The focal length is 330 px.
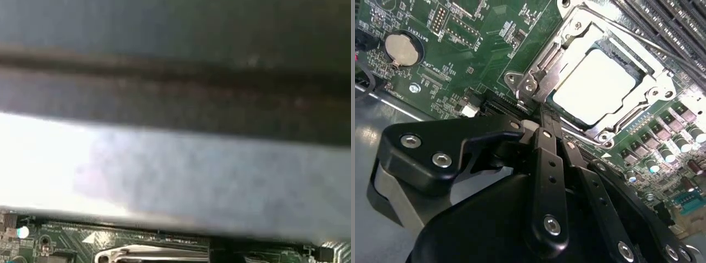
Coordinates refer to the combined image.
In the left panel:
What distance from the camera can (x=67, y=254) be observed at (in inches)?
6.93

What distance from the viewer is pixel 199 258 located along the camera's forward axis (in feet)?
0.54

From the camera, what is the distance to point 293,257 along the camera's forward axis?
163mm

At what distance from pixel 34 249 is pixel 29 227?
13 mm

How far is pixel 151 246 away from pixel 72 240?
4.2 centimetres

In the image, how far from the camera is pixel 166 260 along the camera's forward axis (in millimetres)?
168

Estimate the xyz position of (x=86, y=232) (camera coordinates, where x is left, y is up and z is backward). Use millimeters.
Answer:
(47, -53, -176)

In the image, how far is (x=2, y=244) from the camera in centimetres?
18.0

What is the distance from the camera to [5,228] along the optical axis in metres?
0.18

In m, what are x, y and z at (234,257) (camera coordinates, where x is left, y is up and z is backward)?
(-0.024, -0.051, -0.130)

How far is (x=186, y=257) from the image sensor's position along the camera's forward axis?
16.7 cm

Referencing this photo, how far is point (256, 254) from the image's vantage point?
164 mm
